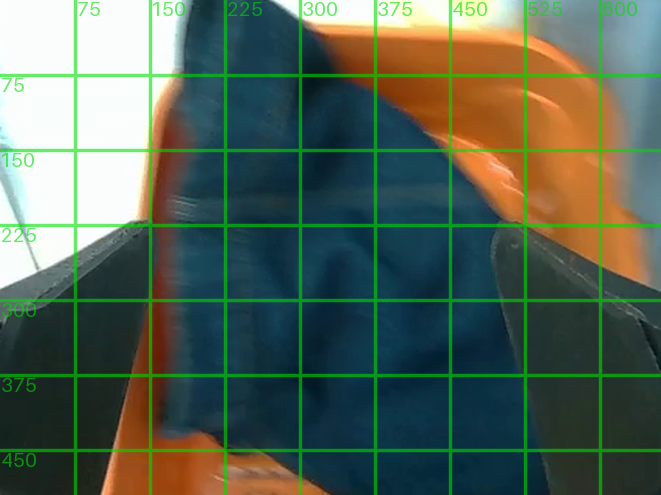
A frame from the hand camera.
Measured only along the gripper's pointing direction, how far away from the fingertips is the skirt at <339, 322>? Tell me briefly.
Approx. 7.3 centimetres.
